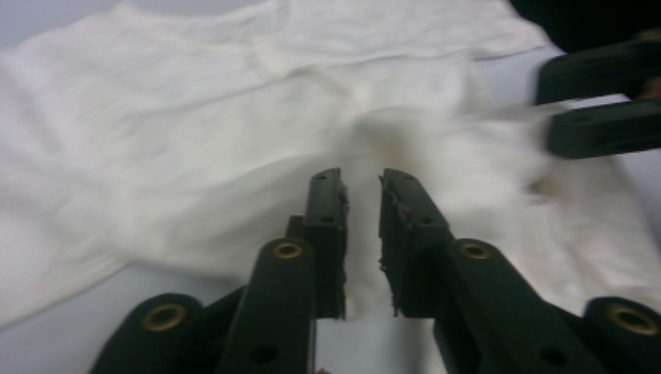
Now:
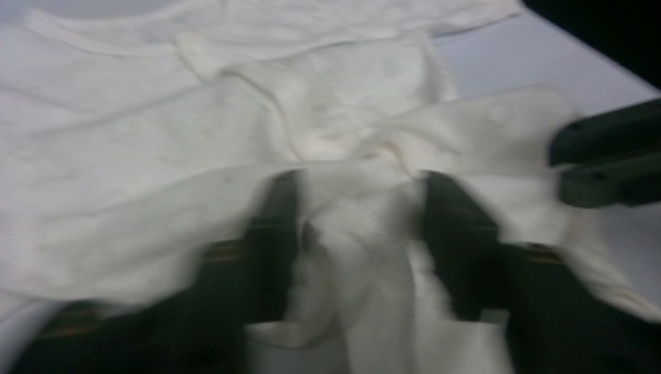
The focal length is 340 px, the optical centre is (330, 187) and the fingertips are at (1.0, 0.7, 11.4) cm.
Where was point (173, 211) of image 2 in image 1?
[254, 191]
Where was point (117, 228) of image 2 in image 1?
[203, 204]
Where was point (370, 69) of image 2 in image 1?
[420, 82]
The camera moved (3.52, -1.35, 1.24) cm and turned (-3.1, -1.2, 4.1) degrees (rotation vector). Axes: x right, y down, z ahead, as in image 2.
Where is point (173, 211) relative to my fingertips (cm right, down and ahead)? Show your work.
Same point in image 1: (254, 191)
Lens distortion: small
Corrected for the turn = (254, 191) rotated by (3.1, 1.2, -4.1) degrees = (261, 178)
Shift in x = 261 - 173 = 88 px
Pixels from centre = 261 - 330 = -69 px
Depth = (focal length * move right - pixels from centre * move ahead) / shift = (340 * 3.52 - (-69) * 1.24) / 88 = (1196.8 - (-85.56)) / 88 = 1282.36 / 88 = 14.6 cm
Right of the camera = (x - centre x) * depth / focal length = (173 - 330) * 14.6 / 340 = -6.7 cm
Down from the camera = (y - centre y) * depth / focal length = (211 - 187) * 14.6 / 340 = 1.0 cm
Offset = (right, down, depth) - fingertips = (-6.7, 1.0, 14.6) - (1.0, 0.7, 11.4) = (-7.7, 0.3, 3.2) cm
Between the fingers? no
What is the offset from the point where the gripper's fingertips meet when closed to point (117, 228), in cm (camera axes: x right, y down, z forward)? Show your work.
Same point in image 1: (203, 204)
Lens distortion: small
Corrected for the turn = (203, 204) rotated by (3.1, 1.2, -4.1) degrees = (212, 194)
Shift in x = 212 - 117 = 95 px
Pixels from centre = 212 - 330 = -118 px
Depth = (focal length * move right - pixels from centre * move ahead) / shift = (340 * 3.52 - (-118) * 1.24) / 95 = (1196.8 - (-146.32)) / 95 = 1343.12 / 95 = 14.1 cm
Right of the camera = (x - centre x) * depth / focal length = (117 - 330) * 14.1 / 340 = -8.8 cm
Down from the camera = (y - centre y) * depth / focal length = (228 - 187) * 14.1 / 340 = 1.7 cm
Offset = (right, down, depth) - fingertips = (-8.8, 1.7, 14.1) - (1.0, 0.7, 11.4) = (-9.8, 1.0, 2.7) cm
Between the fingers? no
